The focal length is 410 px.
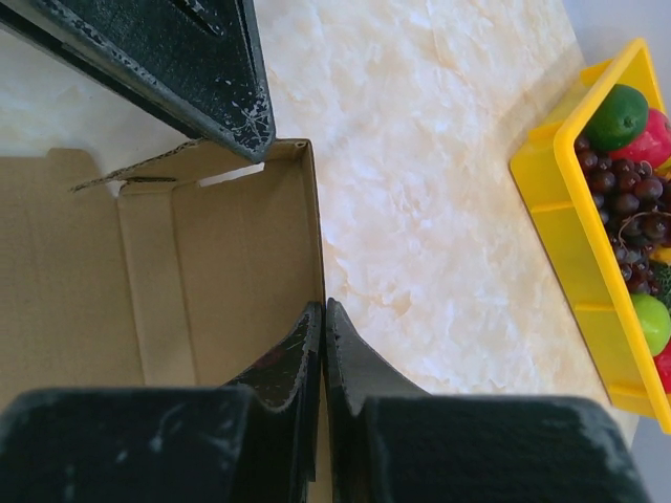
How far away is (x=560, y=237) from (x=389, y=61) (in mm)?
231

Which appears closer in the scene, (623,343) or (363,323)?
(363,323)

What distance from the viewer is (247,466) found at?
31 mm

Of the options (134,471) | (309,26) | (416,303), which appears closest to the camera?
(134,471)

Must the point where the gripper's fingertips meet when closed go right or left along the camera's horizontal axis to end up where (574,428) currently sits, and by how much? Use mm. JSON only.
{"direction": "right", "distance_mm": 23}

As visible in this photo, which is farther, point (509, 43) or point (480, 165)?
point (509, 43)

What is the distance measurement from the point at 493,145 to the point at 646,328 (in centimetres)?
24.5

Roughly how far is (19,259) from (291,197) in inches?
4.59

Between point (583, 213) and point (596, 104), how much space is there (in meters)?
0.100

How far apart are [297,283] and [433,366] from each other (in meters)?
0.187

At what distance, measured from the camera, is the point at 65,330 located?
0.176m

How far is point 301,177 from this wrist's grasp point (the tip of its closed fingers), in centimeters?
5.2

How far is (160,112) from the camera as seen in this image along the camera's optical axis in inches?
5.38

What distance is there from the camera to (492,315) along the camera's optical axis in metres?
0.357

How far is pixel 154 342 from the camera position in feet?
0.648

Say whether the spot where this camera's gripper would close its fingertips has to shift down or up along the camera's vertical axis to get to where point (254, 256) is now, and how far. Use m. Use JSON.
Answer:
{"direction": "up", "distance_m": 0.020}

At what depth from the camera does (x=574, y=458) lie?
31 mm

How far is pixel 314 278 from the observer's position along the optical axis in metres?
0.157

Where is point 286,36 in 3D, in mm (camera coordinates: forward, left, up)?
(249, 30, 134)

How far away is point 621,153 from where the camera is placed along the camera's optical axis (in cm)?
42.4

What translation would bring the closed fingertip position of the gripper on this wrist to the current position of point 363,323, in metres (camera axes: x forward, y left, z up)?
(0.124, -0.022, -0.025)

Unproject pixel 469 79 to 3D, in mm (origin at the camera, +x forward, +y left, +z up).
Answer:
(356, -117, 153)

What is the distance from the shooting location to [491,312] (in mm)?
357

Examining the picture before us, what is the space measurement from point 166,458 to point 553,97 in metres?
0.517

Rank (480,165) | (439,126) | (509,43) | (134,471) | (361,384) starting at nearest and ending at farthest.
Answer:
(134,471)
(361,384)
(439,126)
(480,165)
(509,43)

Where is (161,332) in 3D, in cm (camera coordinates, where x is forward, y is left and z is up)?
(20.0, 8.5, -3.8)

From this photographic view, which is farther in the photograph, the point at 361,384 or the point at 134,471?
the point at 361,384
